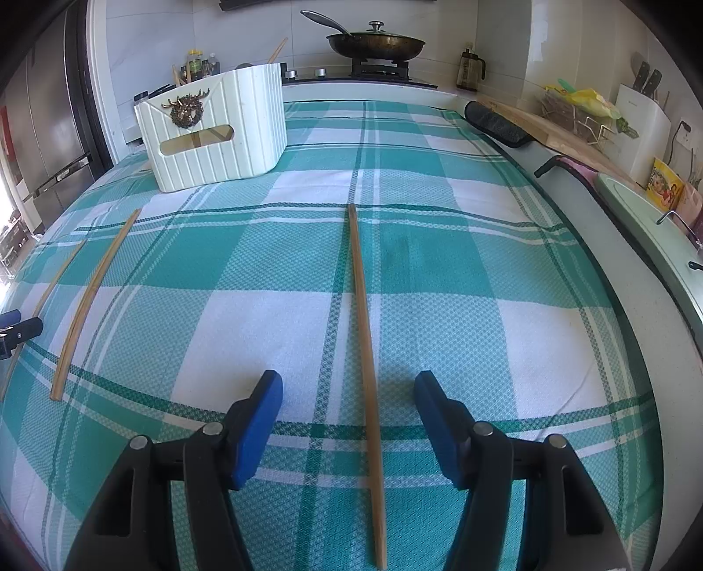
In camera coordinates, point x=333, y=72 has a depth of 32.8 inches.
The z-distance from the camera to point x=337, y=305 is 5.9 inches.
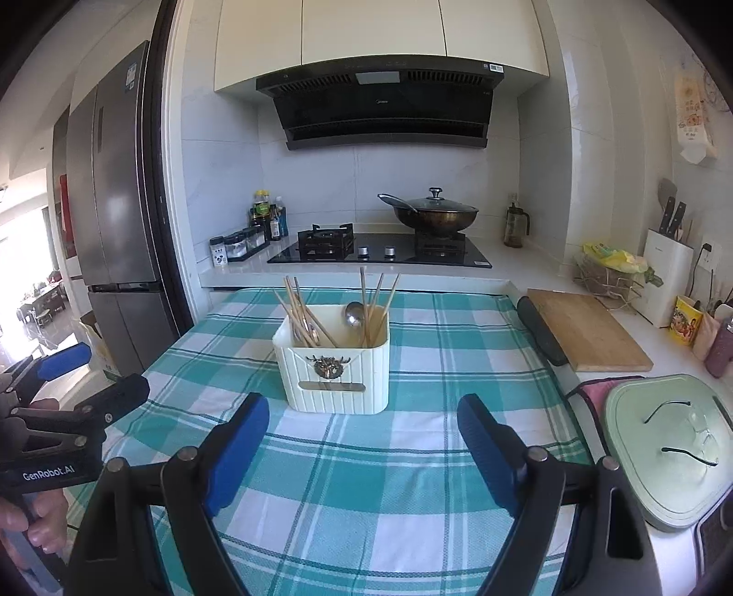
In camera coordinates, point x=313, y=266 has a depth of 34.4 inches.
The z-distance from the camera to point x=549, y=374 is 17.0 inches.
